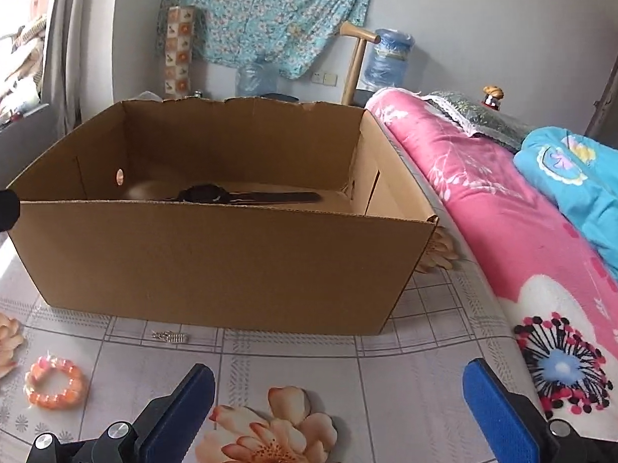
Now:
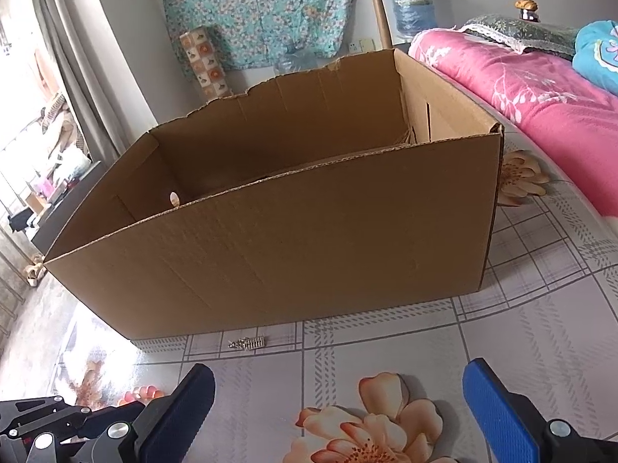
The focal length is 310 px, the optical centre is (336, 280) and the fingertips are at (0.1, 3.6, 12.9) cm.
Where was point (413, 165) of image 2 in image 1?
[358, 231]
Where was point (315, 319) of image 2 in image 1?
[235, 329]
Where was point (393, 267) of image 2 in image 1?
[318, 300]
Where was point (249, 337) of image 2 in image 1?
[172, 332]
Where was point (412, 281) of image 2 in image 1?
[329, 315]
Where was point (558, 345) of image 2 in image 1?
[440, 389]
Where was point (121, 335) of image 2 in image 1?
[43, 299]
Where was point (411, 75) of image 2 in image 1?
[372, 141]
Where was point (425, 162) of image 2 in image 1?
[369, 231]
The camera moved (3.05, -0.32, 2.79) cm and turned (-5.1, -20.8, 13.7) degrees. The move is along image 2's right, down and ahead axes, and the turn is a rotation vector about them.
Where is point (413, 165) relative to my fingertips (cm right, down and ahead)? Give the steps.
Same point in image 1: (358, 231)
Lens distortion: too large to triangulate
Depth ≈ 11.4 cm
Right of the camera ≈ 3.1 cm
Down from the camera ≈ -4.5 cm
From the fingertips = (right, down, depth) - fingertips = (3.1, -4.5, 11.4) - (0.1, 3.6, 12.9) = (3.0, -8.1, -1.5) cm
If I closed now, would that point be between the fingertips? no
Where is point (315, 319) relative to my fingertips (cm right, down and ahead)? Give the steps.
Same point in image 1: (235, 329)
Lens distortion: too large to triangulate
Depth ≈ 20.8 cm
Right of the camera = (x - centre x) * depth / focal length = (315 - 336) * 20.8 / 310 = -1.4 cm
Down from the camera = (y - centre y) * depth / focal length = (319 - 280) * 20.8 / 310 = 2.6 cm
From the fingertips = (right, down, depth) - fingertips = (-1.4, 2.6, 20.8) - (0.1, 3.6, 12.9) = (-1.5, -1.0, 7.9) cm
If I closed now, would that point be between the fingertips? no
